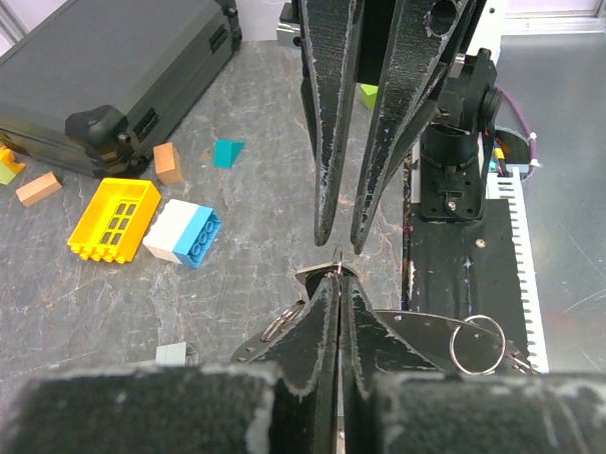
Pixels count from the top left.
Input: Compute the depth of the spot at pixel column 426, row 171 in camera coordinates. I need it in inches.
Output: 19.9 inches
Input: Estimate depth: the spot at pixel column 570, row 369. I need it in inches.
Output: 14.4 inches
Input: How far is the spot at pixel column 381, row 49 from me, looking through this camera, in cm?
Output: 16.9 centimeters
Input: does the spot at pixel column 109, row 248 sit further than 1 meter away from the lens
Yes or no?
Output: no
